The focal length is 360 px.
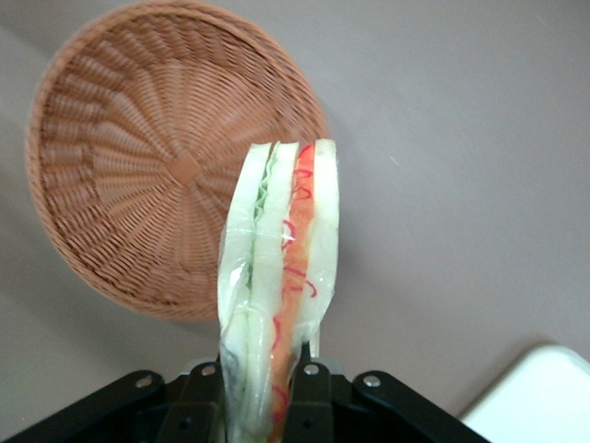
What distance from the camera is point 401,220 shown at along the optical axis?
1.227ft

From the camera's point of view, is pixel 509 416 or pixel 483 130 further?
pixel 509 416

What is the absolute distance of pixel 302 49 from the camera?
35.4cm

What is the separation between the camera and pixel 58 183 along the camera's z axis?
360 millimetres

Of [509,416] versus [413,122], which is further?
[509,416]

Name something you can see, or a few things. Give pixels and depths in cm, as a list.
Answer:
- reddish-brown woven basket (148,176): 37.8 cm
- sandwich (281,278): 14.6 cm

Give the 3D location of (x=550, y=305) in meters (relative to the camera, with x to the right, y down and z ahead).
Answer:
(0.267, 0.083, 0.375)

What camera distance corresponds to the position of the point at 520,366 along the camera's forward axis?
38.5 centimetres

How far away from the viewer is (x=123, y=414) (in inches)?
3.84

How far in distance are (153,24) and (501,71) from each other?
1.076ft

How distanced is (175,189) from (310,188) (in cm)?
24.7

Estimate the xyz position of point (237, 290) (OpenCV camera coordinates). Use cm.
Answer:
(-2.4, 2.6, 14.5)

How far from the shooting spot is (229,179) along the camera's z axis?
366 mm

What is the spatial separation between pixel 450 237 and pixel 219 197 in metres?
0.244

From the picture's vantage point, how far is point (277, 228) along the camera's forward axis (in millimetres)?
159

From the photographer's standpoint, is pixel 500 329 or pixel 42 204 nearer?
pixel 42 204

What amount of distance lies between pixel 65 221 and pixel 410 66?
37.7 cm

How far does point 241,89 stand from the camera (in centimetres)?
35.2
